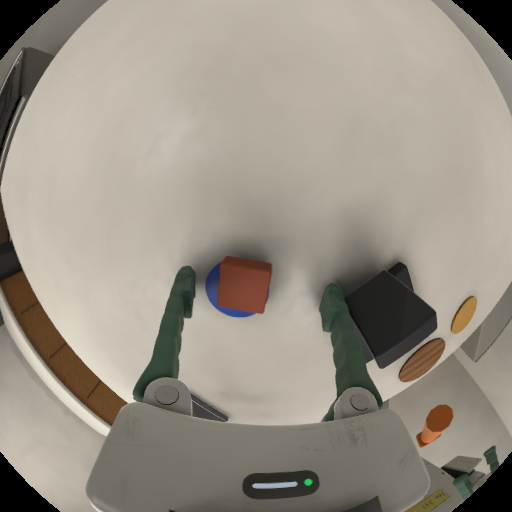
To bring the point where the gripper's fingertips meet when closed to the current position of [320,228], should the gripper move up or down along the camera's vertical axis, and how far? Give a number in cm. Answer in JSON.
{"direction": "up", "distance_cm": 5.5}

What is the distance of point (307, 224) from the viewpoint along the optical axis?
158 mm

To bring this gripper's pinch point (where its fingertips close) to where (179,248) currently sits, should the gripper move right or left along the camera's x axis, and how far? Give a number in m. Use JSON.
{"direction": "left", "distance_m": 0.076}

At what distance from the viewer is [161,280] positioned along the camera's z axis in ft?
0.609

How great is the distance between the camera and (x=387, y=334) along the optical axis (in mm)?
96

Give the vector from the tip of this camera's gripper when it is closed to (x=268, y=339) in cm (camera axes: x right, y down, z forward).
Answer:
(1.0, 5.9, 2.4)

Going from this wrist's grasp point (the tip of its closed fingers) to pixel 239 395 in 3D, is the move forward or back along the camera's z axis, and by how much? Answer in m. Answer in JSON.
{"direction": "forward", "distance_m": 0.064}

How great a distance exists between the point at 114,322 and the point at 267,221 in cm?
25.3

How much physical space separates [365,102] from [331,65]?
1.92 inches

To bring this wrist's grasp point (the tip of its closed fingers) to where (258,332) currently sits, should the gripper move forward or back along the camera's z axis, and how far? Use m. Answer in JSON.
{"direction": "forward", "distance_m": 0.021}

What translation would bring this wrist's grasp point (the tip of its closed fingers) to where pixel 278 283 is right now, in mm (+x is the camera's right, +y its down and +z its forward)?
(17, -7, 2)

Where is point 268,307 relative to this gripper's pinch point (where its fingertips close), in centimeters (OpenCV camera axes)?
(0.9, 1.8, 1.1)

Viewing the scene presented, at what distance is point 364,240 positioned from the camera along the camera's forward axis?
15.8 centimetres

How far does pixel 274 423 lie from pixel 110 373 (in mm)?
344

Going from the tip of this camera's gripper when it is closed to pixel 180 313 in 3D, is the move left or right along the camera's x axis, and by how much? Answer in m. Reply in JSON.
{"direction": "left", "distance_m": 0.051}

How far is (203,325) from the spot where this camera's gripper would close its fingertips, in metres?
0.080

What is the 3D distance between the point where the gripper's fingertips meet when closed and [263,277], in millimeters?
33

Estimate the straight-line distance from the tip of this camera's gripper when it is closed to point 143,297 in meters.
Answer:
0.136

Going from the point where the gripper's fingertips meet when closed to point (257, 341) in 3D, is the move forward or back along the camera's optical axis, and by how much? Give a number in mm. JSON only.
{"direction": "forward", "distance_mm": 26}

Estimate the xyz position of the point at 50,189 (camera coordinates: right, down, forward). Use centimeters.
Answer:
(-31.3, -10.1, 16.2)
